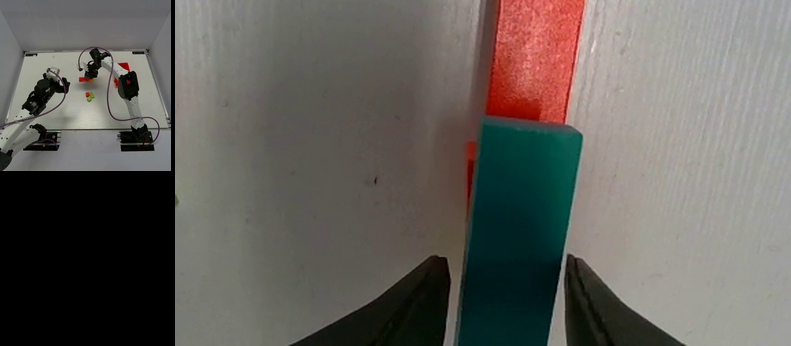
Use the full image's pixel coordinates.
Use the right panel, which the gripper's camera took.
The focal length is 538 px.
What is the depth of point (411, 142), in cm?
18.8
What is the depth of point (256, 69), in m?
0.173
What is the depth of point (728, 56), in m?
0.193
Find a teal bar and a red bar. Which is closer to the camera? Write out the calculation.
Teal bar: pixel (516, 249), depth ~ 13.8 cm
Red bar: pixel (538, 36), depth ~ 15.9 cm
Comparison: 13.8 < 15.9
Answer: teal bar
